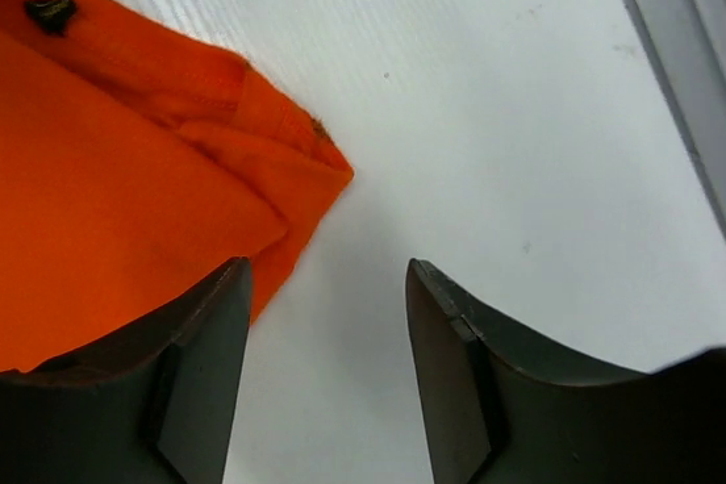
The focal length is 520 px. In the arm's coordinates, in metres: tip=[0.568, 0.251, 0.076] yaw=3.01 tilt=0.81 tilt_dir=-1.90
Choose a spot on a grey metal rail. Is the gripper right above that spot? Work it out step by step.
Grey metal rail: pixel (680, 29)
Spot straight below the gripper: (303, 243)
Error right in the picture ≈ 0.167 m
Error up in the picture ≈ 0.088 m
Picture right, in the arm's axes = (cos(yaw), sin(yaw)) = (cos(3.01), sin(3.01)) = (-0.991, 0.131)
Picture up, in the arm's axes = (-sin(yaw), cos(yaw)) = (-0.131, -0.991)
Move = error right × picture right + error up × picture up = 0.167 × (-0.991, 0.131) + 0.088 × (-0.131, -0.991) = (-0.177, -0.065) m
Target = tip + move = (0.568, 0.251) + (-0.177, -0.065) = (0.391, 0.186) m
Distance to move = √((-0.177)² + (-0.065)²) = 0.189 m
Lined up (within 0.02 m)? 0.189 ≥ 0.02, so no
